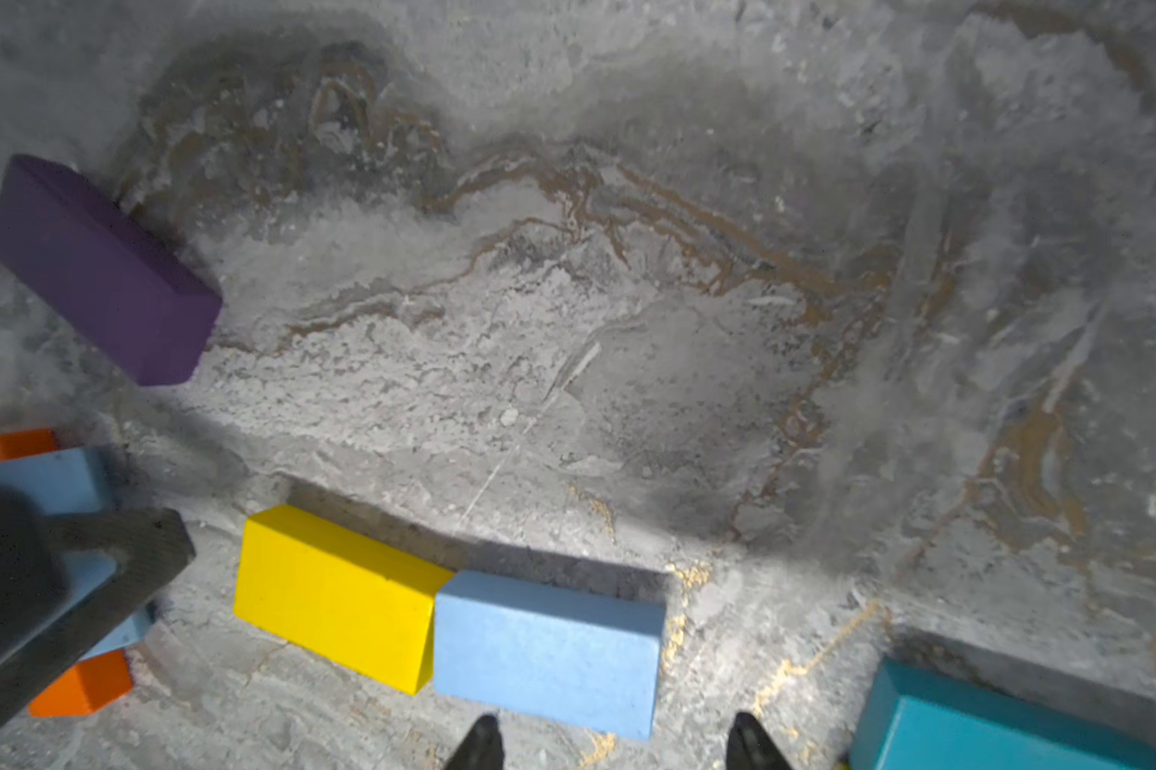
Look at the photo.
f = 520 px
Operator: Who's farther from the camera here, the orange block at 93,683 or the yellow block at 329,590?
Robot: the orange block
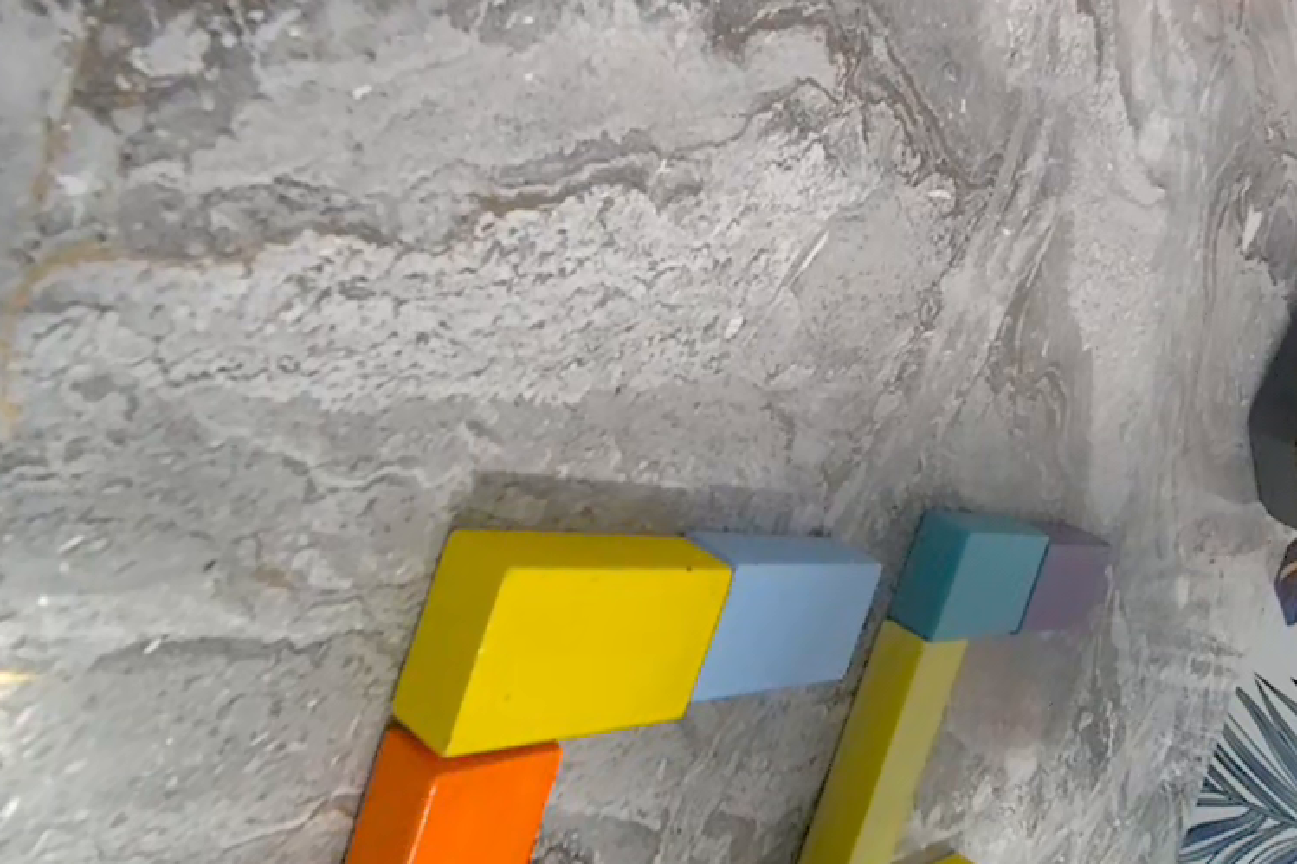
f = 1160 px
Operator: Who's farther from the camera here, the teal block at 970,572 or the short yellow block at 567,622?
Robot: the teal block
